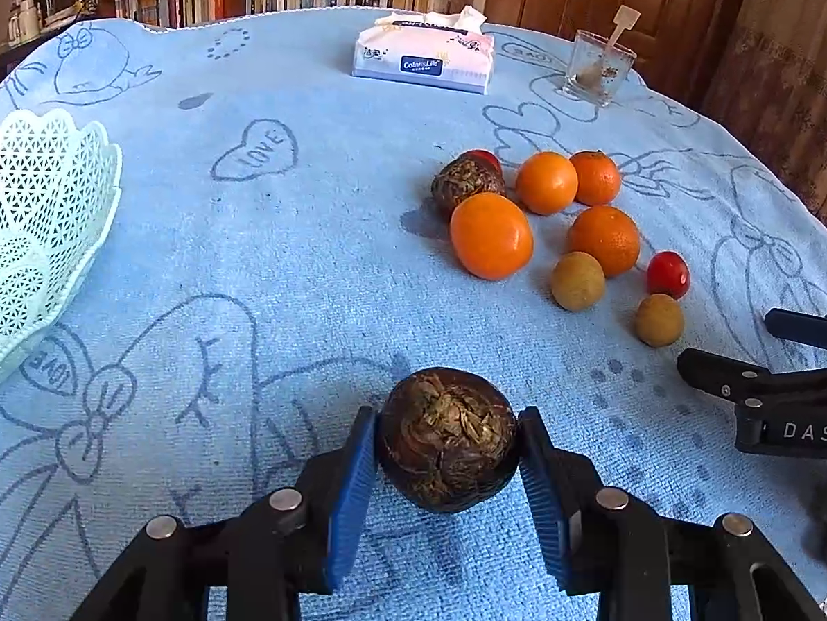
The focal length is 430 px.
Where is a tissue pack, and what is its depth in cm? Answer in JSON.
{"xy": [426, 56], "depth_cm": 33.0}
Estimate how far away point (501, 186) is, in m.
0.215
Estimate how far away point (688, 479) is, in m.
0.140
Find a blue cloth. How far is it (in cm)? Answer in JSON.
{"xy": [284, 247], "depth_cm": 19.5}
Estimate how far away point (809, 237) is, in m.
0.284
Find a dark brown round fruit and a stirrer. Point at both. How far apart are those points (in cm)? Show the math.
Dark brown round fruit: pixel (447, 438), depth ≈ 10.5 cm
Stirrer: pixel (599, 63), depth ≈ 37.8 cm
Difference across the image ≈ 33.9 cm
Depth difference = 37.8 - 10.5 = 27.3 cm
Total distance = √(difference across the image² + depth difference²) = √(33.9² + 27.3²) = 43.5 cm
